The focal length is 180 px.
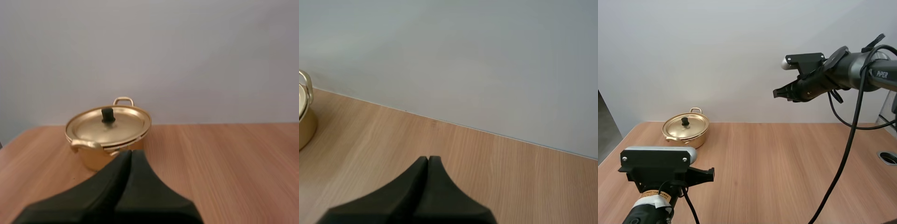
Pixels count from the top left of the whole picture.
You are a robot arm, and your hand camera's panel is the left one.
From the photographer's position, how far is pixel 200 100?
484mm

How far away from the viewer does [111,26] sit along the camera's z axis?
41.0 centimetres

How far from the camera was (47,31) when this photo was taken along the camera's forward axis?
1.362 feet

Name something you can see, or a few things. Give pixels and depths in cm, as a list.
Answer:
- pot [108, 132]: 32.8 cm

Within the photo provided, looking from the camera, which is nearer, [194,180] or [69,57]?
[194,180]

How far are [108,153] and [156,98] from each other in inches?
8.94

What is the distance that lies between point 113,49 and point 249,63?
0.332m

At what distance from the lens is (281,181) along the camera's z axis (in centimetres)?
30.9

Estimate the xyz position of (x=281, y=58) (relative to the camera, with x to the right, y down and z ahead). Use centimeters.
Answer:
(31.4, -12.8, 43.7)

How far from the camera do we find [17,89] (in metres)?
0.477

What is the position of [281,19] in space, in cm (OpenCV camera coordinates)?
(28.6, -20.7, 40.1)

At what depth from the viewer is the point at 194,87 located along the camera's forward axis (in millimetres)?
469

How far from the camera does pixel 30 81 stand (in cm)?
46.7

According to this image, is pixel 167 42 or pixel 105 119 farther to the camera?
pixel 167 42

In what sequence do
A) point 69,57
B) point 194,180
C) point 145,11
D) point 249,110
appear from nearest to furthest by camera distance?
1. point 194,180
2. point 145,11
3. point 69,57
4. point 249,110

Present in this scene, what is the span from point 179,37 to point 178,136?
0.237 metres

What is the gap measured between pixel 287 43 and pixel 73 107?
56.0cm

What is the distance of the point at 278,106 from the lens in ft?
1.604
